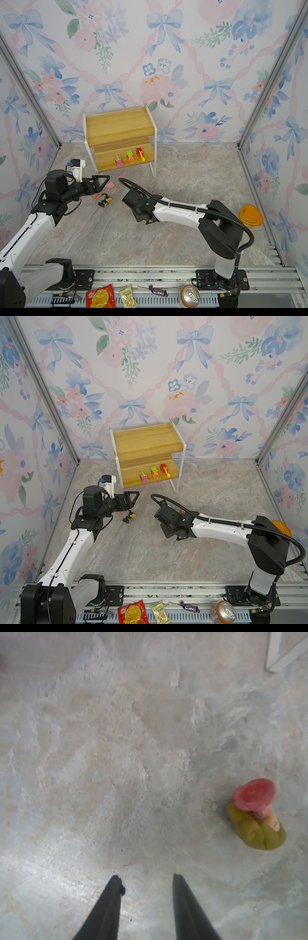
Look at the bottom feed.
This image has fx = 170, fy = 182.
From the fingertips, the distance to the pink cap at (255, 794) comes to 10.4 cm.
